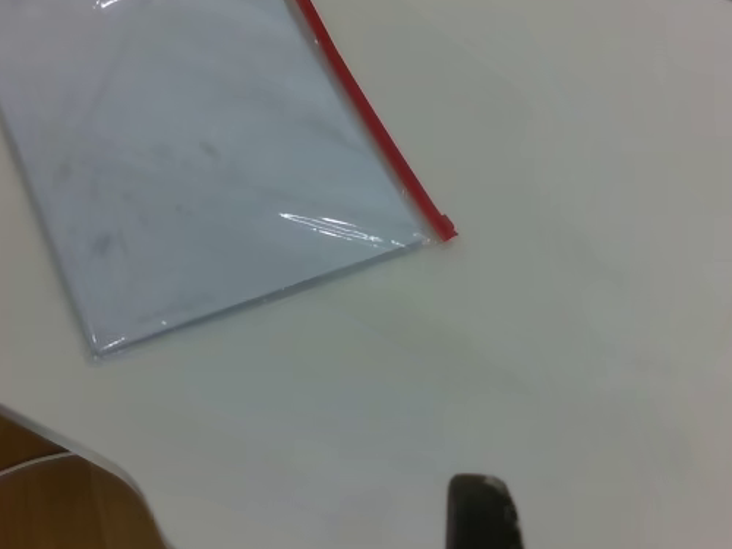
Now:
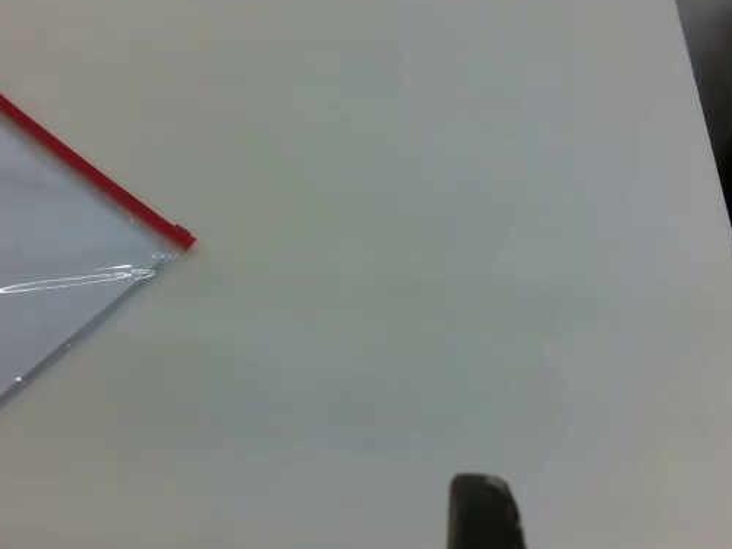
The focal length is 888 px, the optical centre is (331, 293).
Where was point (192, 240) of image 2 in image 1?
[453, 234]
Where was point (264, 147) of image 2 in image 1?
[550, 175]
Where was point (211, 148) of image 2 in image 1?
[500, 158]
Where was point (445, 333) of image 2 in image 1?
[664, 415]
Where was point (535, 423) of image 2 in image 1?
[724, 539]
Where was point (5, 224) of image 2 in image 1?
[297, 158]
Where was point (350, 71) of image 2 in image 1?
[659, 134]
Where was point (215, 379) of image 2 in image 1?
[429, 367]
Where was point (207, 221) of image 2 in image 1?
[472, 222]
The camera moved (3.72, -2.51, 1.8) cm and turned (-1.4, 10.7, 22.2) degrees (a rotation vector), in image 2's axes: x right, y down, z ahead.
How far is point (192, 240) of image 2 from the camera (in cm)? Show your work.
In image 1: (453, 234)
Lens distortion: small
With the camera's turn undone = (453, 234) rotated by (1.4, -10.7, -22.2) degrees = (255, 203)
Shift in x = 255 - 192 = 63 px
Pixels from centre = 255 - 331 = -76 px
Depth = (focal length * move right - pixels from centre * move ahead) / shift = (888 * 3.72 - (-76) * 1.8) / 63 = (3303.36 - (-136.8)) / 63 = 3440.16 / 63 = 54.6 cm
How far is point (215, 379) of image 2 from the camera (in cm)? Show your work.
In image 1: (429, 367)
Lens distortion: small
With the camera's turn undone = (429, 367) rotated by (1.4, -10.7, -22.2) degrees = (283, 335)
Shift in x = 283 - 215 = 68 px
Pixels from centre = 283 - 331 = -48 px
Depth = (focal length * move right - pixels from centre * move ahead) / shift = (888 * 3.72 - (-48) * 1.8) / 68 = (3303.36 - (-86.4)) / 68 = 3389.76 / 68 = 49.8 cm
